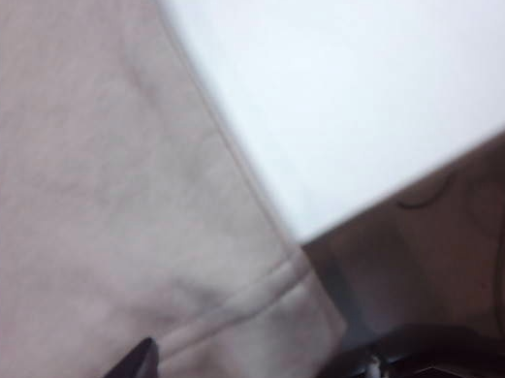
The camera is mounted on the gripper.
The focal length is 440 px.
Does the direction the gripper faces take it within 5 cm of the cloth located at <131, 230>? True or false? Answer: true
